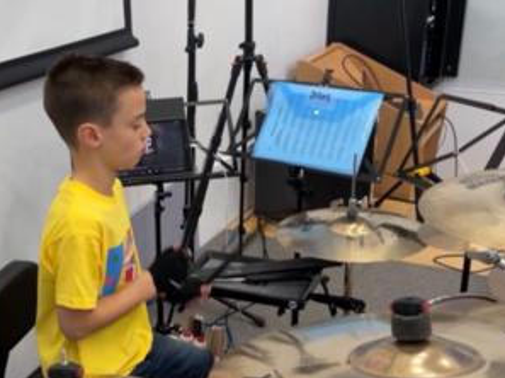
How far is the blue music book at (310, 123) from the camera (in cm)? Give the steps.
Endpoints: (265, 115), (371, 136)
Physical size ≈ 27.9 cm
Apparent size = √((371 − 265)² + (136 − 115)²) = 108 px
Focal length ≈ 860 px
Distance from the camera = focal length × physical size / apparent size = 860 × 27.9 / 108 = 222.2 cm
